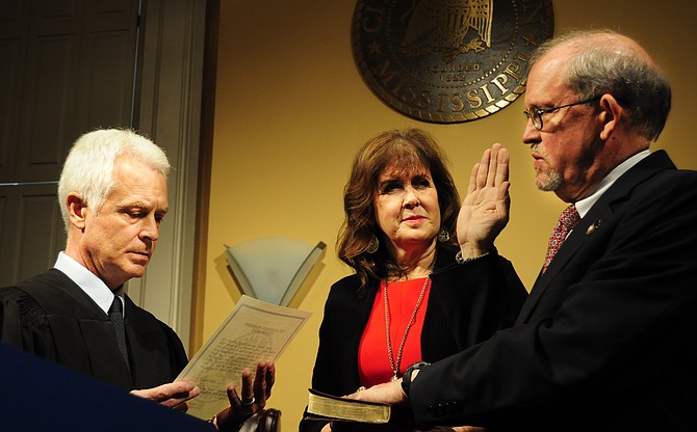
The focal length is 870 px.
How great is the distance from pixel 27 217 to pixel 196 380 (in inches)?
112

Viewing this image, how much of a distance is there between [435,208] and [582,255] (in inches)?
40.9

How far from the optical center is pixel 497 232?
7.20 ft

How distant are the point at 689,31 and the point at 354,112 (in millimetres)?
1600

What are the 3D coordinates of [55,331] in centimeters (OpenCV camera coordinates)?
(-72, 29, 214)

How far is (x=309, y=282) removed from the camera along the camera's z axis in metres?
4.15

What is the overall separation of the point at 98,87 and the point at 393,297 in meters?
2.70

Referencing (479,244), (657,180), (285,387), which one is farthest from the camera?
(285,387)

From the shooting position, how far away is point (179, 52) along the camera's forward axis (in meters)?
4.50

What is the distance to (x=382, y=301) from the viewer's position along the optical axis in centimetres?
266

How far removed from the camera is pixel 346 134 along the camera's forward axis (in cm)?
426

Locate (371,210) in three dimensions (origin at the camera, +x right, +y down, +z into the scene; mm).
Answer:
(76, -19, 2826)

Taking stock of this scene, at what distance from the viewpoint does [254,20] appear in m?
4.50

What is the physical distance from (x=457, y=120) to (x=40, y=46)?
239cm

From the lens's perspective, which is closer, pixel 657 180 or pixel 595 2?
pixel 657 180

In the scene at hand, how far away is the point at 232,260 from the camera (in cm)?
421

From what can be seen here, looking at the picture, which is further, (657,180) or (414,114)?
(414,114)

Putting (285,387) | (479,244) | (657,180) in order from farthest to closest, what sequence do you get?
(285,387) > (479,244) > (657,180)

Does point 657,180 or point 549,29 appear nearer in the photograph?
point 657,180

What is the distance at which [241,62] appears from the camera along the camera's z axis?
447 cm

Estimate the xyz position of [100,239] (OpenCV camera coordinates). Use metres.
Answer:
(-0.66, 0.06, 2.33)

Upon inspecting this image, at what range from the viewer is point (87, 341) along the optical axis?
221 cm

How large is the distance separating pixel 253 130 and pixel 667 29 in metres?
2.03
